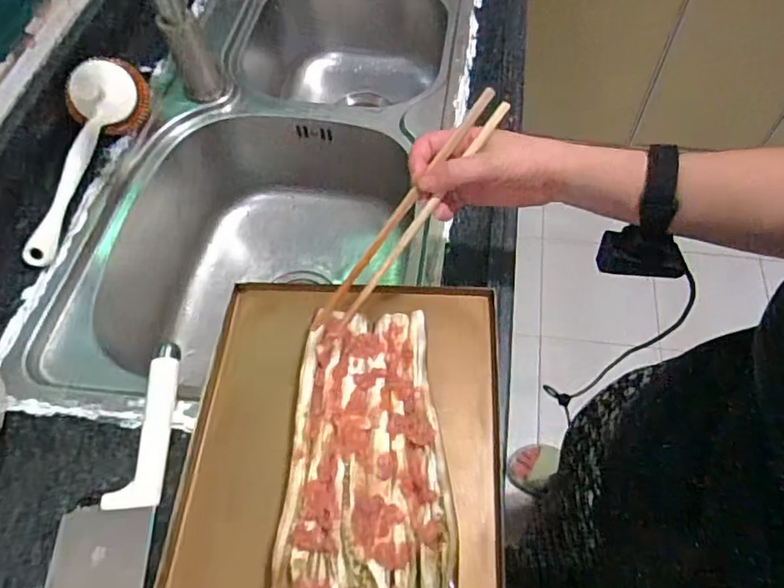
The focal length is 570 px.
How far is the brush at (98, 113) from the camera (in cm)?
61.4
